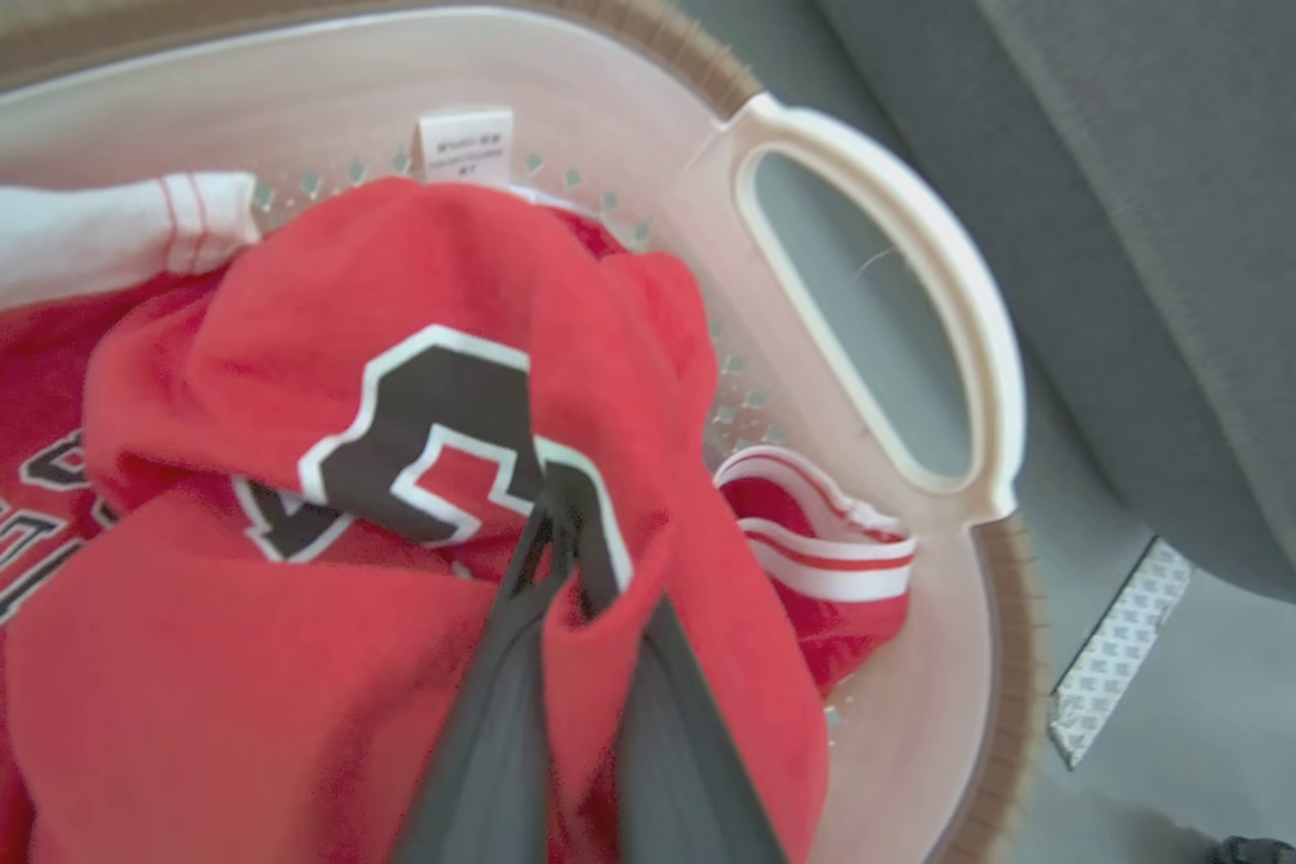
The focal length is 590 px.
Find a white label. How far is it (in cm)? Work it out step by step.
Position in the image: (463, 139)
Edge pixels: (421, 142), (510, 148)
Apparent size = √((510 − 421)² + (148 − 142)²) = 89 px
True size ≈ 2.6 cm
Distance from the camera = focal length × true size / apparent size = 590 × 2.6 / 89 = 17.2 cm
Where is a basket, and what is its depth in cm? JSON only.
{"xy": [69, 94], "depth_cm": 11.0}
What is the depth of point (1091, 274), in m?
0.265
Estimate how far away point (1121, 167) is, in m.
0.233
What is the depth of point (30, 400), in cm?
13.9
